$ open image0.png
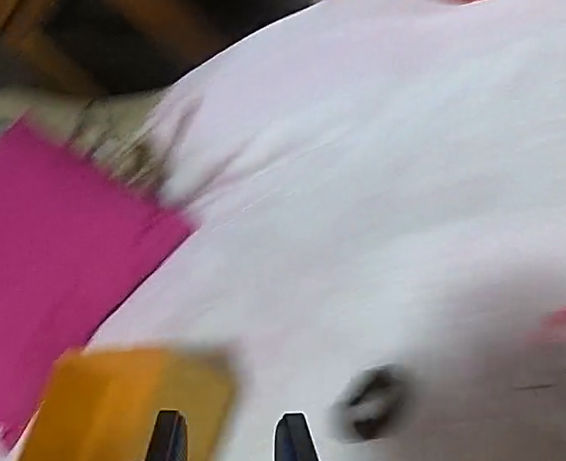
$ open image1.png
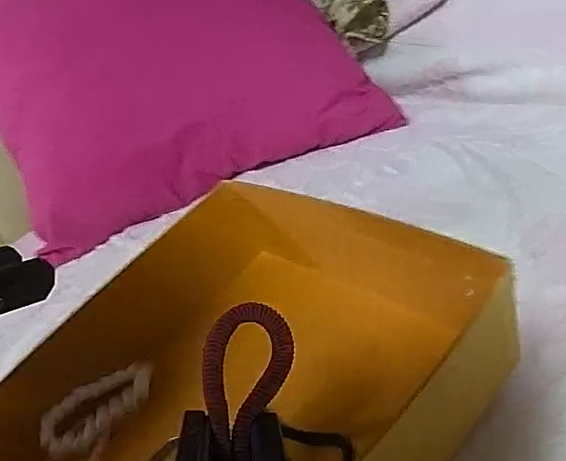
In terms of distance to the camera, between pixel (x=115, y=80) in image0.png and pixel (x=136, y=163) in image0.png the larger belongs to pixel (x=115, y=80) in image0.png.
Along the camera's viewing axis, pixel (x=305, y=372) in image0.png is 0.34 m out.
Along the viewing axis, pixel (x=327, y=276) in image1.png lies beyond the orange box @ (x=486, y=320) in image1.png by 0.13 m.
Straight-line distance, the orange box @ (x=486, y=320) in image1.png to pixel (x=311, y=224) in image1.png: 0.13 m.
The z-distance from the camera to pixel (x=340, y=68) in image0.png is 0.59 m.
